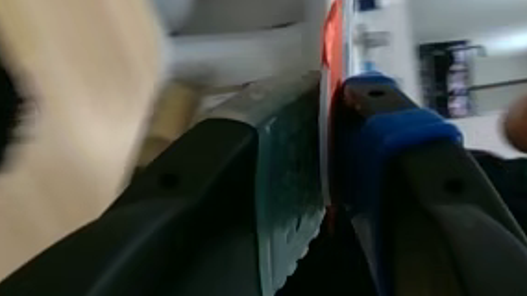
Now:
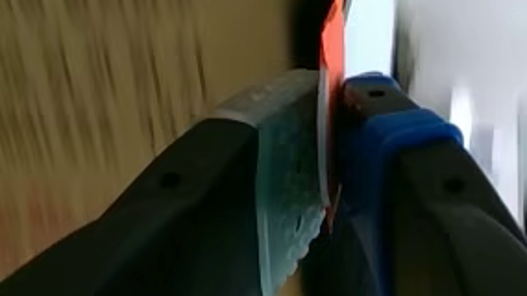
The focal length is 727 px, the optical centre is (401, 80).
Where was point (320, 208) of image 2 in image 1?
on the gripper
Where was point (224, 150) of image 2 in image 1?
on the gripper
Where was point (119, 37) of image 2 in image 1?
out of view
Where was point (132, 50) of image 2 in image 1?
out of view
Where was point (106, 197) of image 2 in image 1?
out of view
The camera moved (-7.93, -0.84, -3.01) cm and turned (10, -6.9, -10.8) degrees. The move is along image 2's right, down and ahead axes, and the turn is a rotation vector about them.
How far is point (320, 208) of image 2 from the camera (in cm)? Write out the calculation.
Same point in image 1: it moves with the camera, so can't triangulate
Depth by eye ≈ 12.5 cm
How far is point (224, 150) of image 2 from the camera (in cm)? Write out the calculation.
Same point in image 1: it moves with the camera, so can't triangulate
Depth by eye ≈ 9.3 cm
